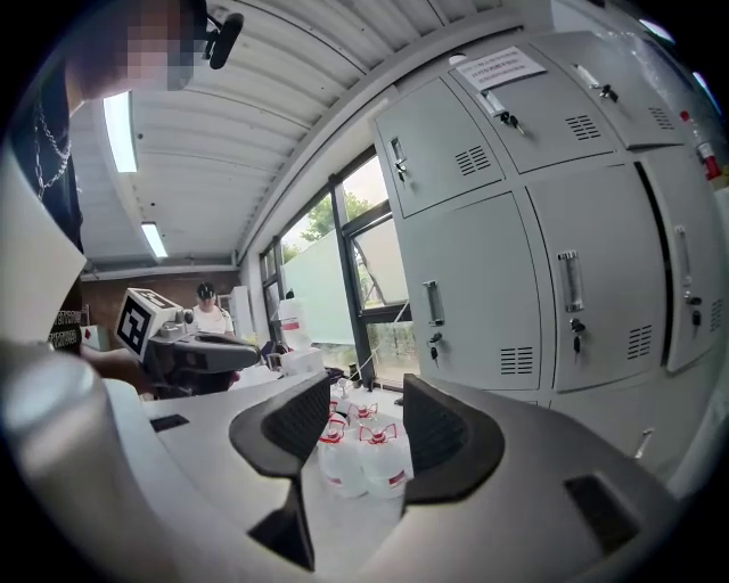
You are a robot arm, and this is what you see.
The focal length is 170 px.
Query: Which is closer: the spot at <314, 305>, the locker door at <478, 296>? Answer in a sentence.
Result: For the spot at <314, 305> versus the locker door at <478, 296>, closer to the camera is the locker door at <478, 296>.
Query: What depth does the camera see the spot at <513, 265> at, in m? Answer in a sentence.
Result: The distance from the camera to the spot at <513, 265> is 0.281 m.
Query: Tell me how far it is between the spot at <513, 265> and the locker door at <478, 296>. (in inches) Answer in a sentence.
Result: The real-world distance between the spot at <513, 265> and the locker door at <478, 296> is approximately 3.7 in.
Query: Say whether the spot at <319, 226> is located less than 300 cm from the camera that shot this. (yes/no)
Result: yes
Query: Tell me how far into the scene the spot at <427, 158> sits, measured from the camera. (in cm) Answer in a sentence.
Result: The camera is separated from the spot at <427, 158> by 37.3 cm.
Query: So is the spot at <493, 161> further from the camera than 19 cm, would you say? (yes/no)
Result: yes
